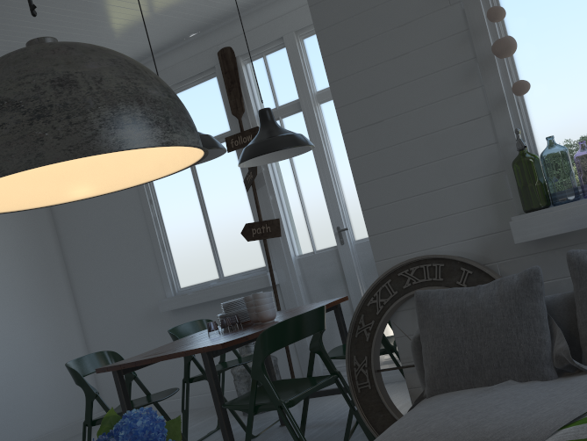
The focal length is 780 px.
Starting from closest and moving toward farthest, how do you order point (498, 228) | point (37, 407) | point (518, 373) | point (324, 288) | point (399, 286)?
point (518, 373) < point (498, 228) < point (399, 286) < point (324, 288) < point (37, 407)

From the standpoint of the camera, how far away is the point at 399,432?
3034 mm

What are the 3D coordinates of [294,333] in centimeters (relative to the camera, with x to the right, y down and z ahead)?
(1, 62, 424)

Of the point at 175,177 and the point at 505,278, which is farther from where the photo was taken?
the point at 175,177

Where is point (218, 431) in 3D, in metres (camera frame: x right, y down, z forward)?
(-0.66, 1.84, 6.75)

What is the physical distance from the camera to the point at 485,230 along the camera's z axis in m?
4.00

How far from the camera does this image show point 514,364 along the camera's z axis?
326cm

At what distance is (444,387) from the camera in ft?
11.3

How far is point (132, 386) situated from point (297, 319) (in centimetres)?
513

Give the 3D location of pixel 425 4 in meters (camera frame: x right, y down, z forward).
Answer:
(0.69, -1.12, 4.06)

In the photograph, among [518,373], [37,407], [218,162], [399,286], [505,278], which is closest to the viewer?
[518,373]

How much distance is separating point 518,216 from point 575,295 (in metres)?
0.57

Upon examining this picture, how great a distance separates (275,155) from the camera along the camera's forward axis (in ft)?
22.0

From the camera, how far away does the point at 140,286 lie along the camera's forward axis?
862cm

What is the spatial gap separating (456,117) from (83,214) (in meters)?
5.93

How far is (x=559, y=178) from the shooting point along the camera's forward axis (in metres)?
10.3

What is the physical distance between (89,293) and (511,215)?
6.27 metres

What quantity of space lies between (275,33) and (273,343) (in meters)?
3.97

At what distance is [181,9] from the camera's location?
7023 mm

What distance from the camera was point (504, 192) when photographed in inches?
154

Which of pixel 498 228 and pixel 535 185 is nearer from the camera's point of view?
pixel 498 228

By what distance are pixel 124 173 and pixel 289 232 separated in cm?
550

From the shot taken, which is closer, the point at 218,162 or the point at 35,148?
the point at 35,148
